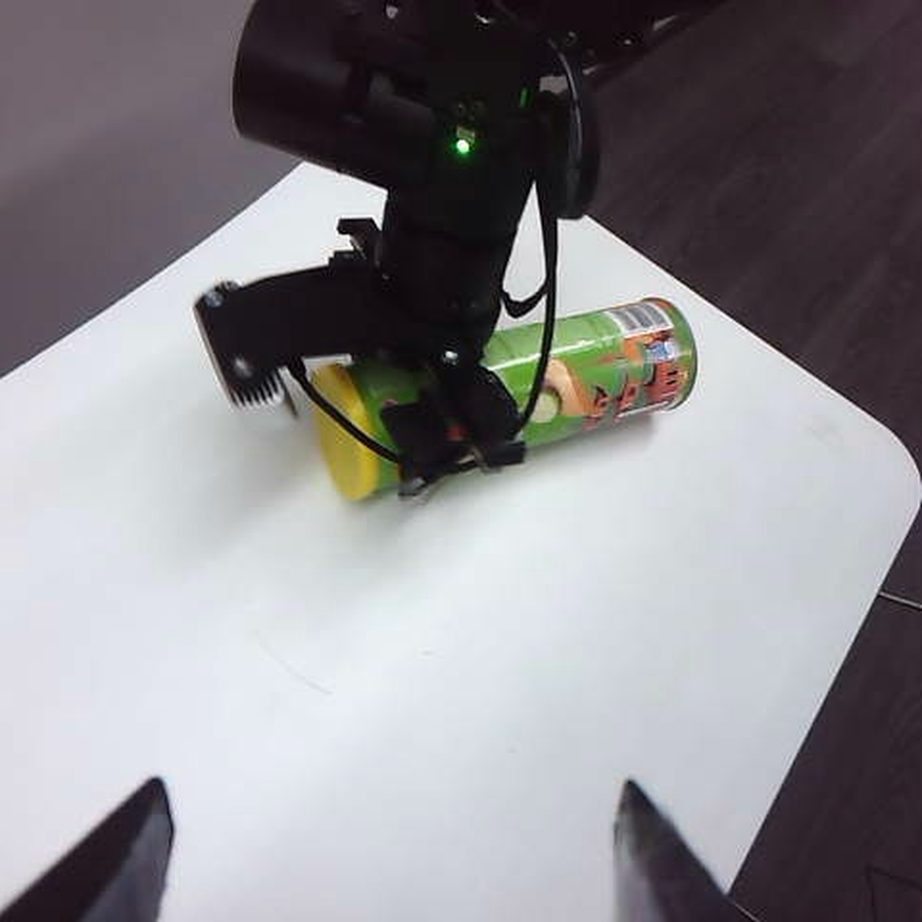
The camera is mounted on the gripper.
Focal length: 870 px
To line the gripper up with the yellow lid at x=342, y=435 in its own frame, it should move 6 centimetres left and 11 centimetres down.
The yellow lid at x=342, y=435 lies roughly 33 centimetres from the fingertips.
